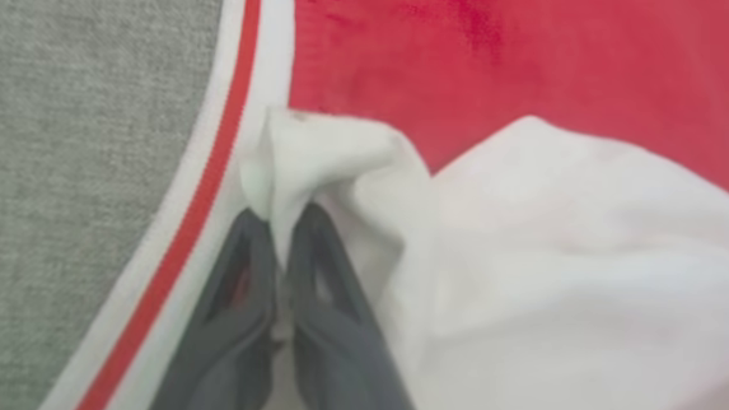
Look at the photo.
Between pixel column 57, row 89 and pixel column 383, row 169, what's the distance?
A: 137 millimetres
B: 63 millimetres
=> B
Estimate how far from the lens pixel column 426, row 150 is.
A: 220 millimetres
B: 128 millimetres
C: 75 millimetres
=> B
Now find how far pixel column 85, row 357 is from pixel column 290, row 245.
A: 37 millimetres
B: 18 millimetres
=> A
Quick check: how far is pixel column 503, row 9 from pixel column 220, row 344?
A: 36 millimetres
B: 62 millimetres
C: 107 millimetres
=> C
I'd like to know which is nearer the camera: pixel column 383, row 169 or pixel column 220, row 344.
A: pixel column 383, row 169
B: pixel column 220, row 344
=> B
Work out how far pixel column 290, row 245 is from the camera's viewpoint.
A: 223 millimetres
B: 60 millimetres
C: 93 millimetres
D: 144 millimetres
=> C
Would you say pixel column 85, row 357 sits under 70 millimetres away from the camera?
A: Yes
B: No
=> B
